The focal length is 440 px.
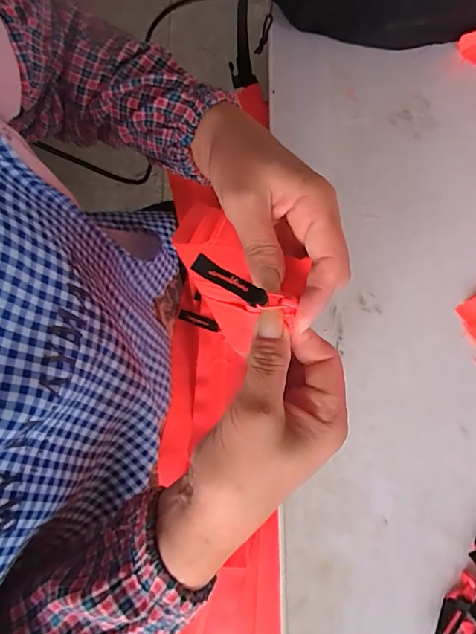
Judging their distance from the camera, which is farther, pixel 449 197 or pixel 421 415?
pixel 449 197

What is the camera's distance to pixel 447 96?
495 millimetres

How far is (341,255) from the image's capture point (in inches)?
9.42

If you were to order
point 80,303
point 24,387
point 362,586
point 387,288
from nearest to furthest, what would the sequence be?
point 24,387
point 80,303
point 362,586
point 387,288

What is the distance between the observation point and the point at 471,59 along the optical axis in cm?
51.0

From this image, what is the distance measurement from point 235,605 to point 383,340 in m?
0.292

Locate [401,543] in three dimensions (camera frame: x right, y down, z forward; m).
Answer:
(0.150, 0.206, 0.414)

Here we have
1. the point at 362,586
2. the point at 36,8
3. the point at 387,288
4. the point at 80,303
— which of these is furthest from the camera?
the point at 387,288

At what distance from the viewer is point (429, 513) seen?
41.6cm

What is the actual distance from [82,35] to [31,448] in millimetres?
294

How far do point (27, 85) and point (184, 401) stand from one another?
313mm

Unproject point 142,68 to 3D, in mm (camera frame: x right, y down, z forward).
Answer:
(-70, -184, 316)

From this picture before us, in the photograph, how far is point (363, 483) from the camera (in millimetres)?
422

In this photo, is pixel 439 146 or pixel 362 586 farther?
pixel 439 146

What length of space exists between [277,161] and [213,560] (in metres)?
0.221

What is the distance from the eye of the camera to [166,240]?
48.2 centimetres

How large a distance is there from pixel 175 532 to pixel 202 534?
18mm

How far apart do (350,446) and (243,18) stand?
0.501 meters

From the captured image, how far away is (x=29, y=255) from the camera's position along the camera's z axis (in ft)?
0.825

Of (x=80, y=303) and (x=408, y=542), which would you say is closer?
(x=80, y=303)

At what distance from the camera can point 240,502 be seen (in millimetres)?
230

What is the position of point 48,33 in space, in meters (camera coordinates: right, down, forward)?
(-0.140, -0.209, 0.316)

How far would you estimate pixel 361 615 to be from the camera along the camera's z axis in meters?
0.403
